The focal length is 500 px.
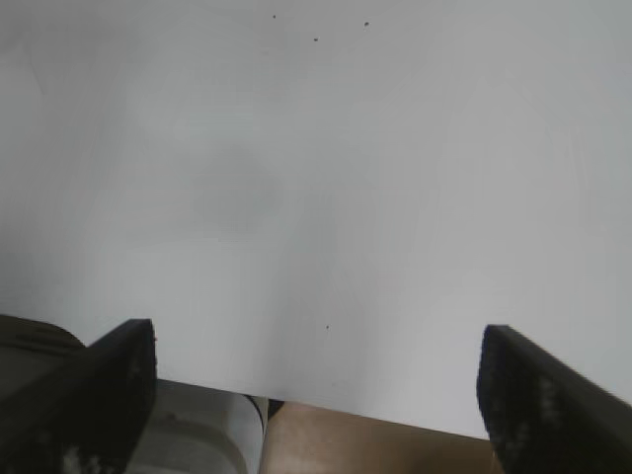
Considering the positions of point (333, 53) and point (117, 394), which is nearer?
point (117, 394)

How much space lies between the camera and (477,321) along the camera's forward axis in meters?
0.375

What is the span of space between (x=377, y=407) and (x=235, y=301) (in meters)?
0.129

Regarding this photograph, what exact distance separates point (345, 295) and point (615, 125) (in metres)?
0.243

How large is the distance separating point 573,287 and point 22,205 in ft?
1.374

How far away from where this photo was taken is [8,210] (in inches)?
15.38

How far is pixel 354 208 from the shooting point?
385 mm

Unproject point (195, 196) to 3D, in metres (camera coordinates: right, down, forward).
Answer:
(-0.095, -0.023, 0.388)

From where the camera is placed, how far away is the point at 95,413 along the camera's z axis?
91 mm

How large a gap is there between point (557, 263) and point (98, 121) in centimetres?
36.6

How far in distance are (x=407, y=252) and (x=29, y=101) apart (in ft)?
1.042

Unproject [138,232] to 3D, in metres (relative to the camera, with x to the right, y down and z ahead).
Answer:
(-0.137, 0.005, 0.386)

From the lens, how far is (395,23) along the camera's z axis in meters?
0.409

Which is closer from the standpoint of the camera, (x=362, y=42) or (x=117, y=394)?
(x=117, y=394)

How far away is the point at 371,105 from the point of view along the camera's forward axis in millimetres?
396

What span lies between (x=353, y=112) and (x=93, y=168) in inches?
8.14

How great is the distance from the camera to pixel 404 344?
372 mm

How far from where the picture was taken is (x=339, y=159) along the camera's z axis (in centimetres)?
39.4

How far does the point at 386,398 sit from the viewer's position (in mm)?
368

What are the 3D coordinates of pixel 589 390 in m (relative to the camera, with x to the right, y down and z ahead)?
(0.048, 0.029, 0.090)
